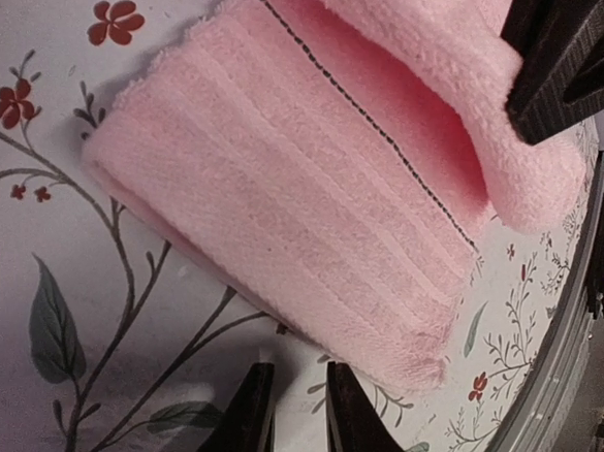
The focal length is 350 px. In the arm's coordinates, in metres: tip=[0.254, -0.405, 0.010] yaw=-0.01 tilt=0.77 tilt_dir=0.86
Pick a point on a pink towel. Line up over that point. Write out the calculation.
Pink towel: at (285, 150)
Going straight down, the gripper lands at: (287, 369)
Offset right in the picture: about -0.007 m
Offset up in the picture: about 0.065 m
Picture right, in the arm's axes = (cos(yaw), sin(yaw)) = (cos(-0.01), sin(-0.01)) = (1.000, -0.010)
Picture up, in the arm's axes = (-sin(yaw), cos(yaw)) = (0.010, 1.000)
Move = offset right * picture right + offset up * picture up = -0.007 * (1.000, -0.010) + 0.065 * (0.010, 1.000) = (-0.006, 0.065) m
Target = tip + move = (0.254, -0.405) + (-0.006, 0.065) = (0.248, -0.340) m
Length of the move = sqrt((-0.006)^2 + 0.065^2) = 0.065 m
Lined up before moving (within 0.02 m)? 0.065 >= 0.02, so no
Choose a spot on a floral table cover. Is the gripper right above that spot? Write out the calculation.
Floral table cover: at (110, 346)
Going straight down, the gripper lands at: (287, 369)
Offset right in the picture: about -0.051 m
Offset up in the picture: about 0.012 m
Picture right, in the arm's axes = (cos(yaw), sin(yaw)) = (cos(-0.01), sin(-0.01)) = (1.000, -0.010)
Picture up, in the arm's axes = (-sin(yaw), cos(yaw)) = (0.010, 1.000)
Move = offset right * picture right + offset up * picture up = -0.051 * (1.000, -0.010) + 0.012 * (0.010, 1.000) = (-0.051, 0.013) m
Target = tip + move = (0.254, -0.405) + (-0.051, 0.013) = (0.203, -0.392) m
Length of the move = sqrt((-0.051)^2 + 0.013^2) = 0.053 m
Lined up (within 0.02 m)? 0.053 >= 0.02, so no
